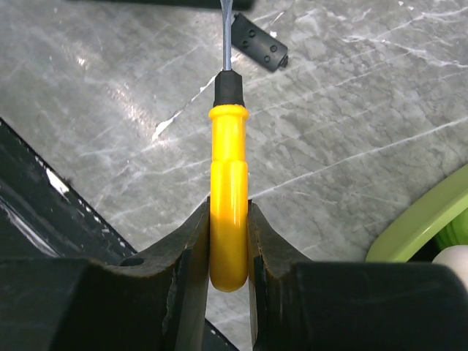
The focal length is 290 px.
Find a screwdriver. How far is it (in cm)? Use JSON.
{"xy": [228, 113], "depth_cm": 12.7}
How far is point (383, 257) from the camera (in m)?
0.247
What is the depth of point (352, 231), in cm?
30.4
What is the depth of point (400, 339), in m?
0.028
